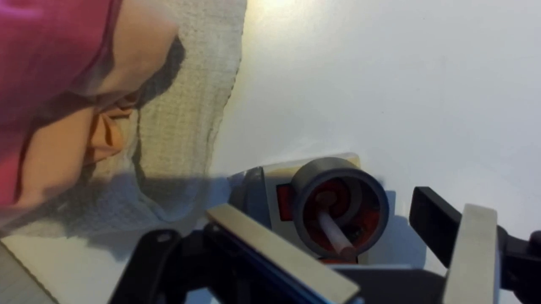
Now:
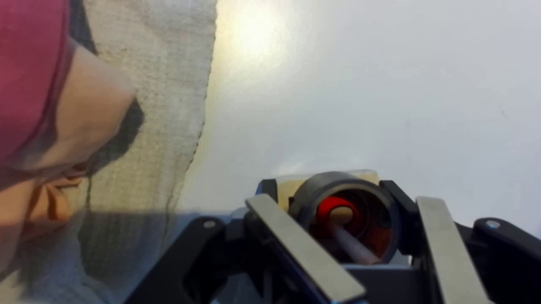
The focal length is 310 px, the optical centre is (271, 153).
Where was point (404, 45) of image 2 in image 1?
out of view
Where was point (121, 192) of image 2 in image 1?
[166, 124]
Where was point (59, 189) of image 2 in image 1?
[112, 119]
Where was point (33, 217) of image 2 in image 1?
[93, 142]
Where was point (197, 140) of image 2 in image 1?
[234, 76]
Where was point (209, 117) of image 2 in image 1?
[245, 54]
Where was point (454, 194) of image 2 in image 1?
[486, 133]
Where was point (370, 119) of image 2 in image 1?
[404, 56]
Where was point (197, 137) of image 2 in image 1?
[235, 73]
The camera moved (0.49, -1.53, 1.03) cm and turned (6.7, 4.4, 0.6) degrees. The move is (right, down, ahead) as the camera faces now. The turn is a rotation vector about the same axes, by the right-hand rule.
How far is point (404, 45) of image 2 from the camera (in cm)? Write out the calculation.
In image 1: out of view, so can't triangulate
Depth ~ 17.6 cm
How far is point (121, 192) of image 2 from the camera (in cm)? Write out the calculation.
In image 1: (166, 124)
Lens distortion: small
Corrected for the turn = (166, 124) rotated by (-6.7, -4.4, -0.6) degrees = (139, 161)
Parallax in y = 161 - 192 = -31 px
Pixels from centre = 161 - 153 = 8 px
Depth = (focal length * move down - pixels from centre * move ahead) / parallax = (310 * (-1.53) - 8 * 1.03) / (-31) = (-474.3 - 8.24) / (-31) = -482.54 / (-31) = 15.6 cm
